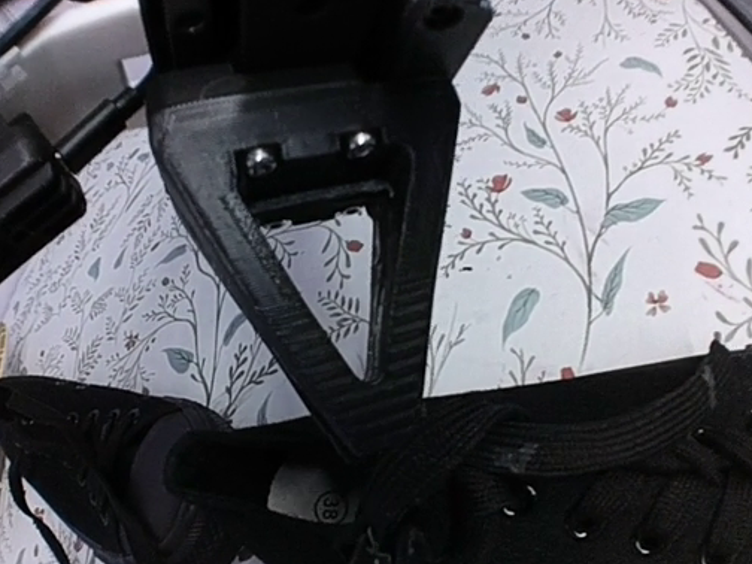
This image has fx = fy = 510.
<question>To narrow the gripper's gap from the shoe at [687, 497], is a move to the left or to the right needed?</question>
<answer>right</answer>
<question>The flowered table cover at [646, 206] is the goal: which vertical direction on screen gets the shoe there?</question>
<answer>up</answer>
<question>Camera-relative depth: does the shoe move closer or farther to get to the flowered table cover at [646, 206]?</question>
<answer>farther</answer>
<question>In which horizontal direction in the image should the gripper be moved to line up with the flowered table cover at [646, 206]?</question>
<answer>right</answer>
